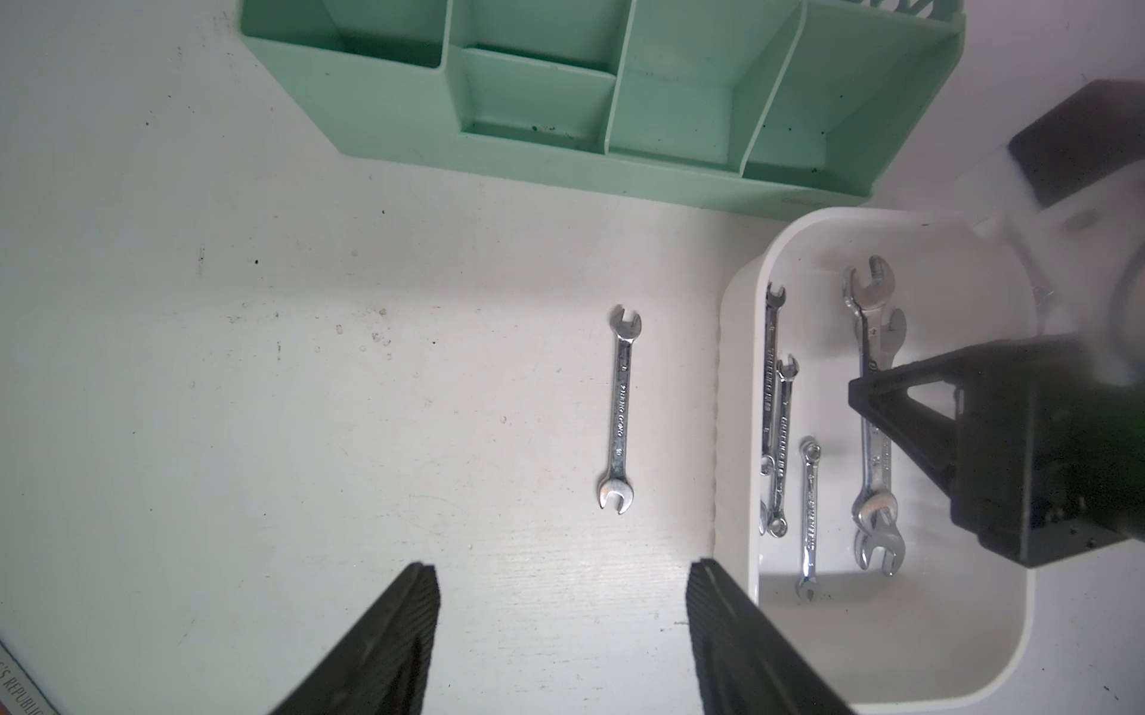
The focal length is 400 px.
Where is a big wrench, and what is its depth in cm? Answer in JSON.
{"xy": [777, 299], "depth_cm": 27.1}
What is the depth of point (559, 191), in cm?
26.3
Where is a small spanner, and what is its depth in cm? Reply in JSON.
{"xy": [789, 368], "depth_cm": 27.2}
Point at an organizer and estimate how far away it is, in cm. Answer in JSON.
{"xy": [733, 105], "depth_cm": 24.6}
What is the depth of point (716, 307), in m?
0.271
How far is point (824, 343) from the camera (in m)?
0.276
